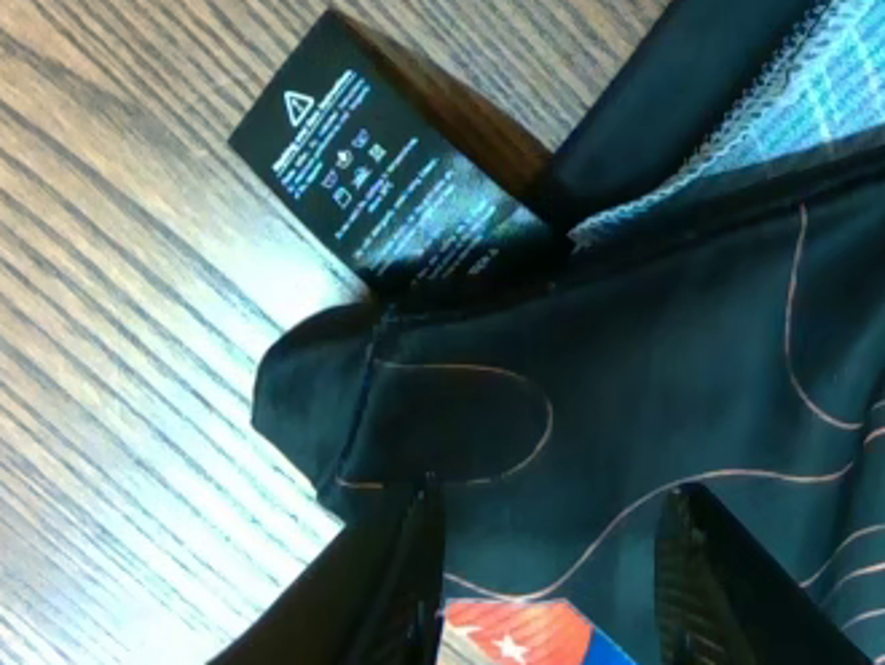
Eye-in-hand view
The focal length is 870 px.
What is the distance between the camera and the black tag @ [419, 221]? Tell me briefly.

The distance from the camera to the black tag @ [419, 221] is 0.139 m.

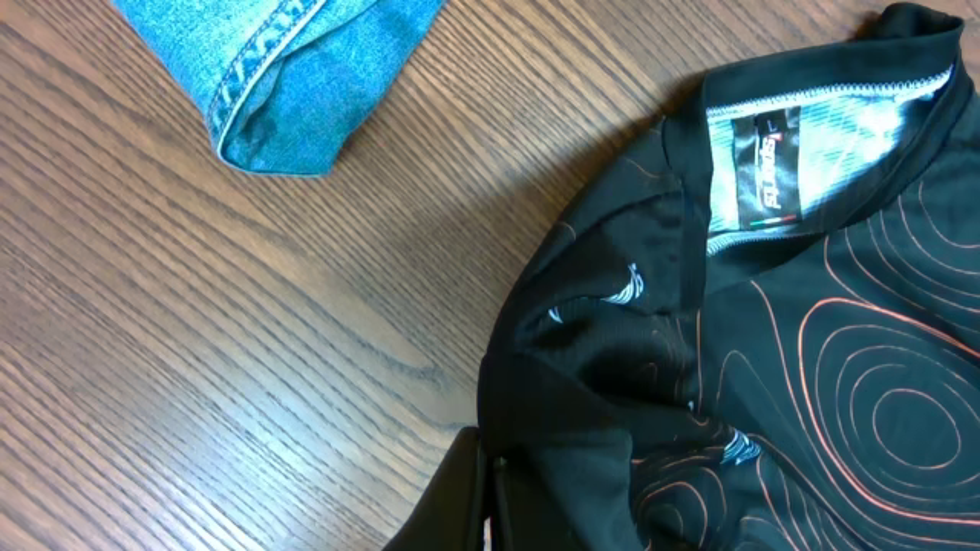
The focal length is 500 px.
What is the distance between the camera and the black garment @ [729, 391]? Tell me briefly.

The distance from the camera to the black garment @ [729, 391] is 0.225 m.

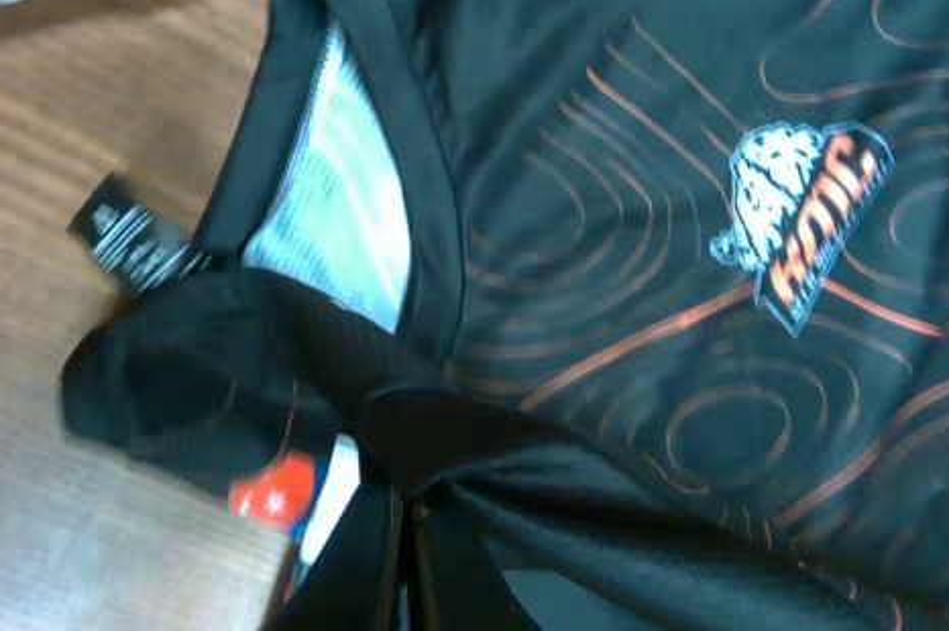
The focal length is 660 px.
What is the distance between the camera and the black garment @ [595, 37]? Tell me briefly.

The distance from the camera to the black garment @ [595, 37] is 0.217 m.

